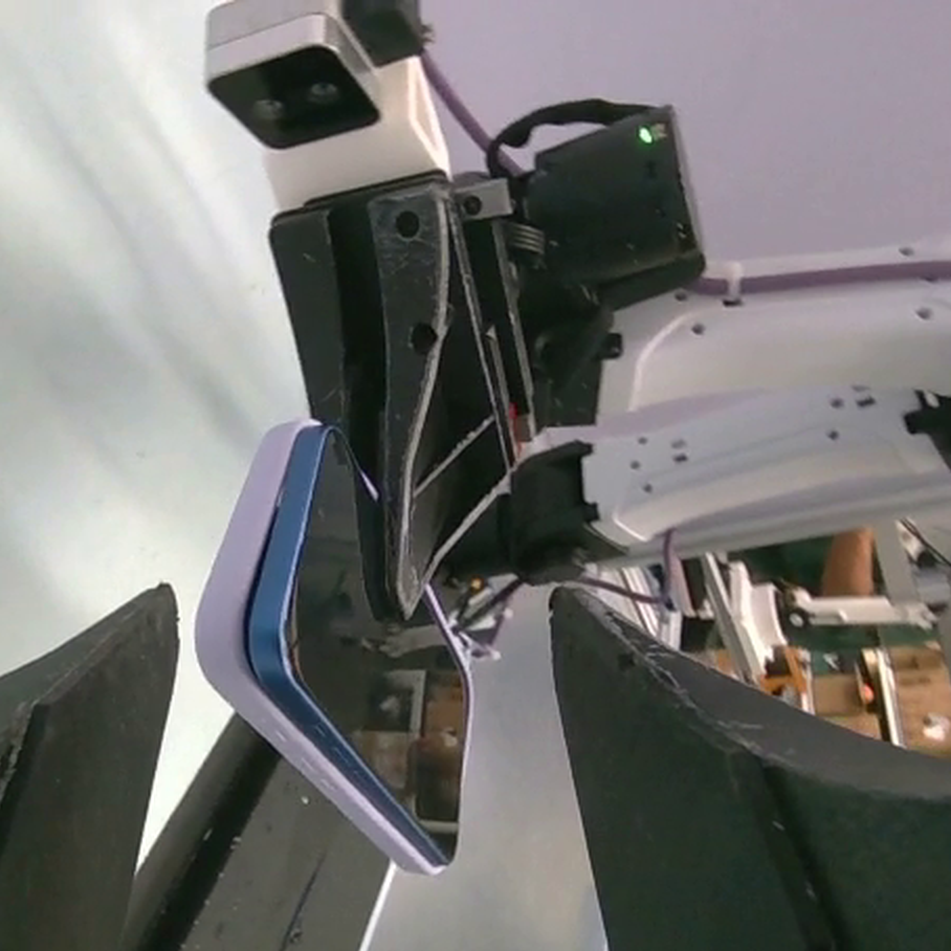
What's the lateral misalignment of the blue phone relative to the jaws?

3 mm right

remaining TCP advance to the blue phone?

16 mm

